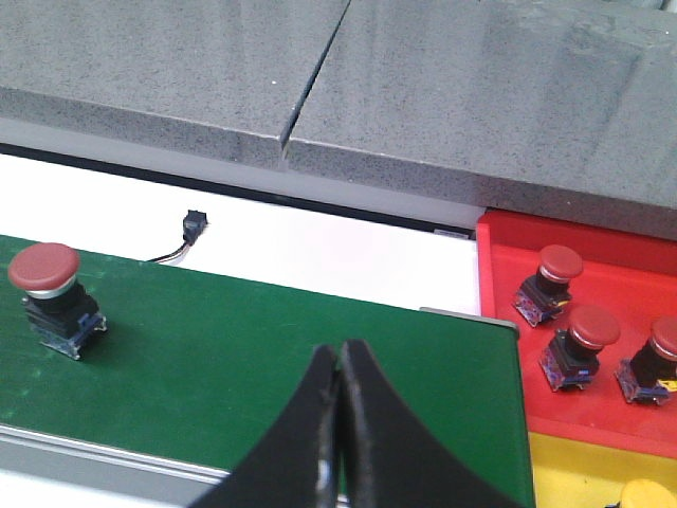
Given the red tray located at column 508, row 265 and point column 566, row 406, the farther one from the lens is the red tray located at column 508, row 265.
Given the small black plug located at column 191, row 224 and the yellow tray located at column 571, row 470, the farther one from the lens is the small black plug.
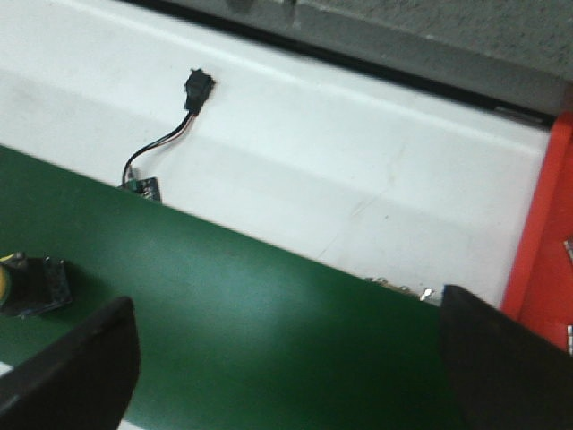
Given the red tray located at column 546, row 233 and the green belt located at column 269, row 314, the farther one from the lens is the red tray.
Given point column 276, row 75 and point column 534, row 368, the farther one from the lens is point column 276, row 75.
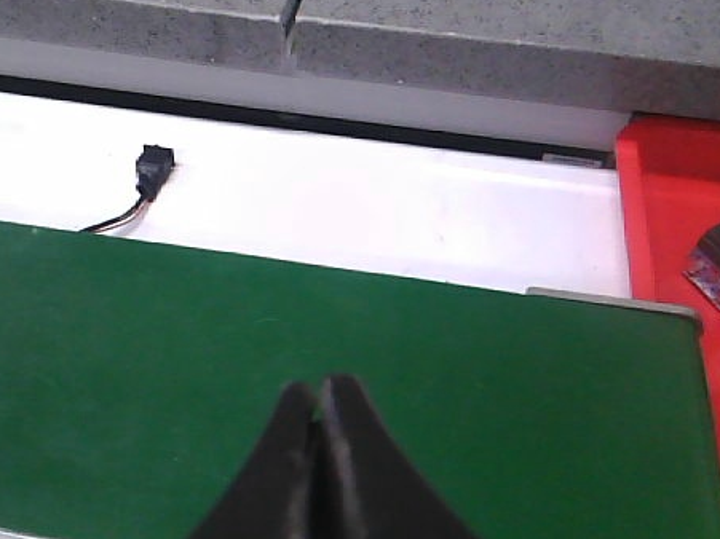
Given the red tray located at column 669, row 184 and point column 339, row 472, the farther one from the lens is the red tray located at column 669, row 184.
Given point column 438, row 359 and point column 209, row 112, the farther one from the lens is point column 209, row 112.
